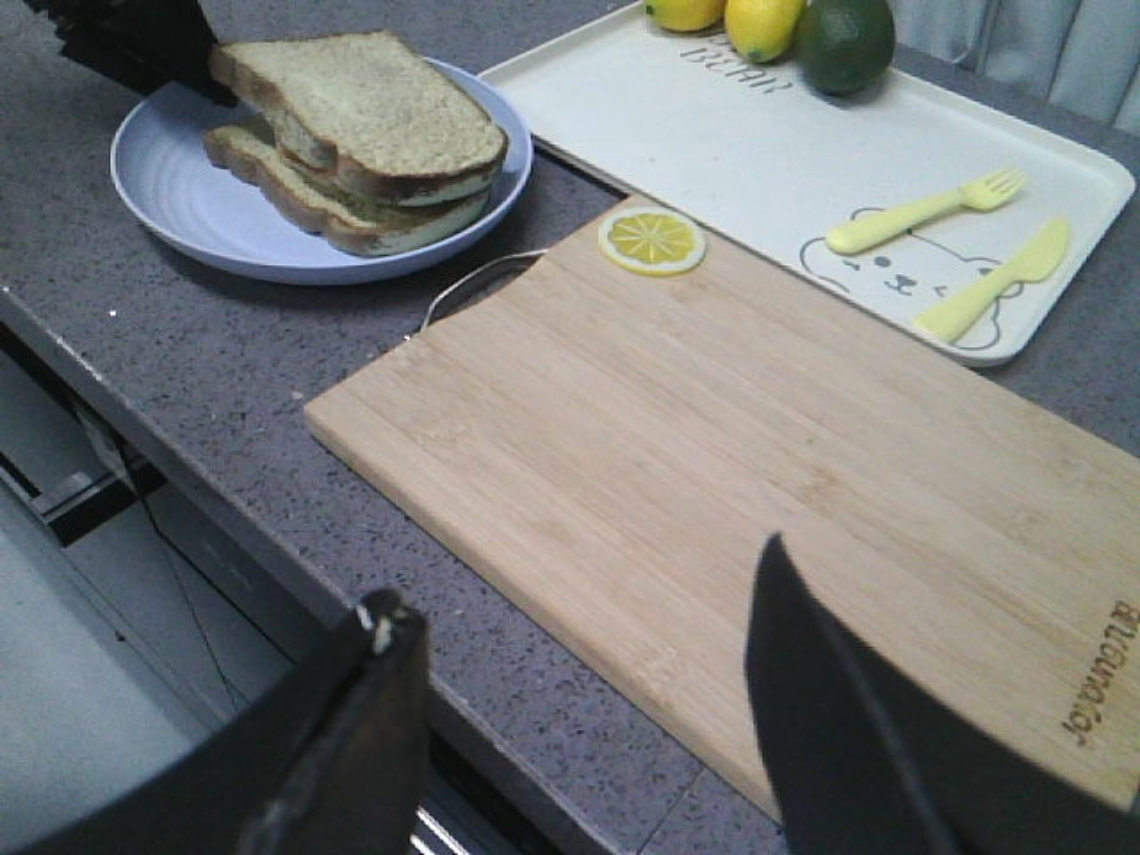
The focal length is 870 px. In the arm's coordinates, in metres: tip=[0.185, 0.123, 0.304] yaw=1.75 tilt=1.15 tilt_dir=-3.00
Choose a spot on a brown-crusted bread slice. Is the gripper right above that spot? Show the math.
Brown-crusted bread slice: pixel (366, 98)
Spot straight below the gripper: below the picture
Gap right in the picture ≈ -0.100 m
Gap up in the picture ≈ 0.390 m
Picture right, in the arm's axes = (cos(yaw), sin(yaw)) = (cos(1.75), sin(1.75)) = (-0.178, 0.984)
Picture up, in the arm's axes = (-sin(yaw), cos(yaw)) = (-0.984, -0.178)
Move = gap right * picture right + gap up * picture up = -0.100 * (-0.178, 0.984) + 0.390 * (-0.984, -0.178) = (-0.366, -0.168) m
Target = tip + move = (0.185, 0.123) + (-0.366, -0.168) = (-0.181, -0.045) m
Length of the move = sqrt((-0.366)^2 + (-0.168)^2) = 0.403 m
Lined up (within 0.02 m)? 0.403 >= 0.02, so no
